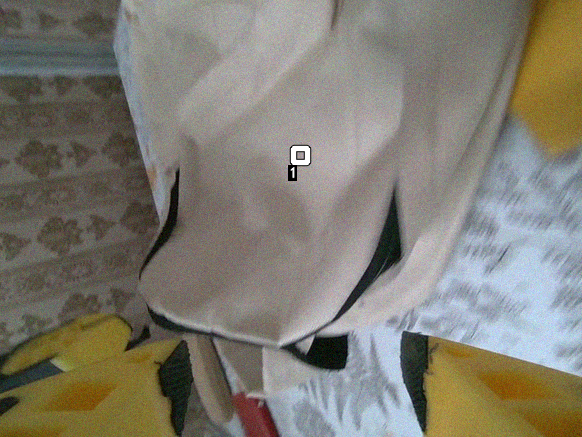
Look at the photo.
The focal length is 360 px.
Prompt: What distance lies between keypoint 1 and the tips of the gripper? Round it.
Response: 6 in

